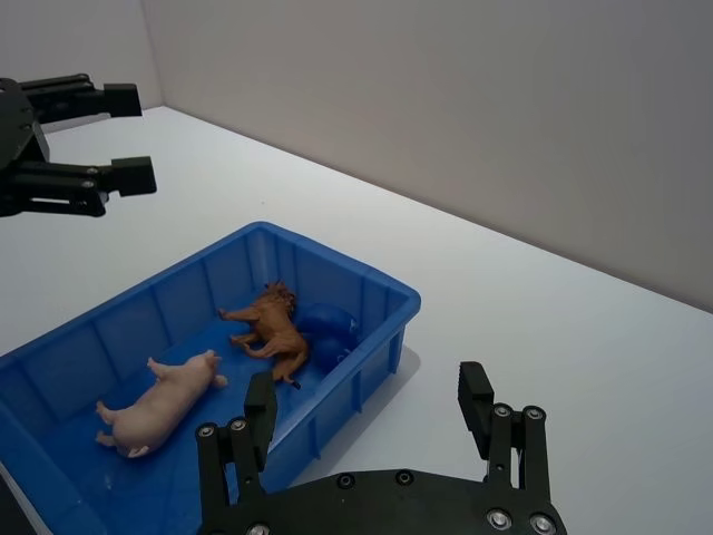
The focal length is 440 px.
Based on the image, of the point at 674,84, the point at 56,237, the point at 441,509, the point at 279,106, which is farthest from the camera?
the point at 279,106

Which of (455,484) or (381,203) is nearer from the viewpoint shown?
(455,484)

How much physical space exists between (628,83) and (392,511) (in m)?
0.440

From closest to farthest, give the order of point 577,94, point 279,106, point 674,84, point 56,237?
point 674,84, point 577,94, point 56,237, point 279,106

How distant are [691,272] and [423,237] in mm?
270

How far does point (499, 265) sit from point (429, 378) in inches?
7.16

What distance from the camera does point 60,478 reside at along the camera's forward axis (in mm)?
214

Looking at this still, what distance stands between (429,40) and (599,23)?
175 millimetres

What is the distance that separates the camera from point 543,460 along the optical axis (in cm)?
13.0

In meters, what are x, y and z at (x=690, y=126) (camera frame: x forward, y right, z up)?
(0.380, 0.294, 0.124)

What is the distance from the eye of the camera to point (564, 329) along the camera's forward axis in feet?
1.318

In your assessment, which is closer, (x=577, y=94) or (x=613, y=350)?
(x=613, y=350)

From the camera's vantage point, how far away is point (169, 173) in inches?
25.16

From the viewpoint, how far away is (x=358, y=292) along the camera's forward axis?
1.181 ft

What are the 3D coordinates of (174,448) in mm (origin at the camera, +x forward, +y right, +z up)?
(299, -123, -124)

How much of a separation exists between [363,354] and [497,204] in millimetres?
329

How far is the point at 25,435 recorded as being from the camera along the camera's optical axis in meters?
0.229

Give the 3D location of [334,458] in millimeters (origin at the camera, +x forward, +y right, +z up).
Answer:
(297, -13, -129)

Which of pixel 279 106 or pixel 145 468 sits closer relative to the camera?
pixel 145 468

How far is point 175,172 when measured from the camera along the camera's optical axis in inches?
25.31

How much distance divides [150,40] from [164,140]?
24.5cm

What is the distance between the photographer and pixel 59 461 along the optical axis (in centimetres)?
28.7

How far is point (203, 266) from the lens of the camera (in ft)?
1.196
